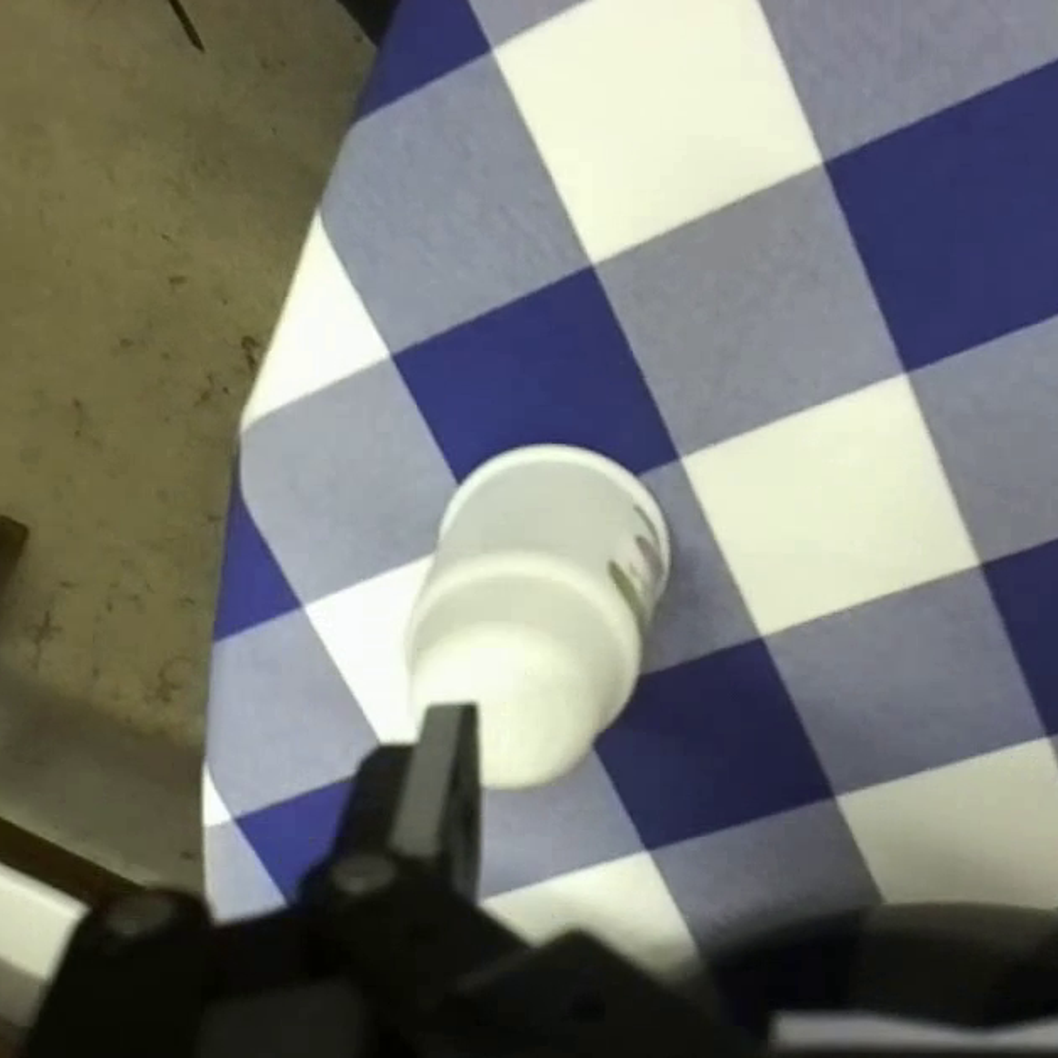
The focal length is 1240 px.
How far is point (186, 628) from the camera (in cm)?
122.9
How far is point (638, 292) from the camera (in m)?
0.233
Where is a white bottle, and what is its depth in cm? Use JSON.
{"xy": [537, 601], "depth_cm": 20.3}
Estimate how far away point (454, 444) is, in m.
0.251
